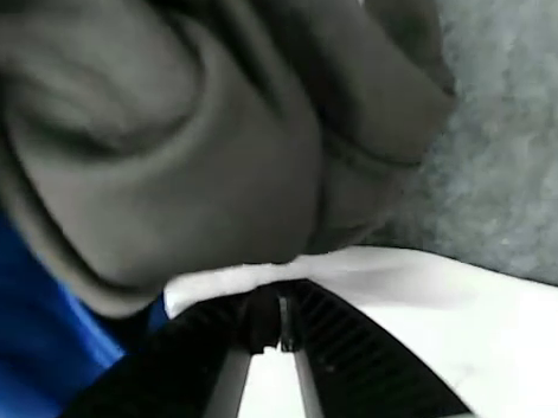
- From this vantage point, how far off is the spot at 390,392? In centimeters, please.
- 8.9cm.
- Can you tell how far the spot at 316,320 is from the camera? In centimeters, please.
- 11.1cm.
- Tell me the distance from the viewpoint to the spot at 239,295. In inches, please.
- 4.8in.
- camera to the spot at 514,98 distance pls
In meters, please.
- 0.090m.
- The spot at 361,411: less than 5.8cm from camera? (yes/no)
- No.
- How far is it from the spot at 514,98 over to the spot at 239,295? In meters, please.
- 0.069m.
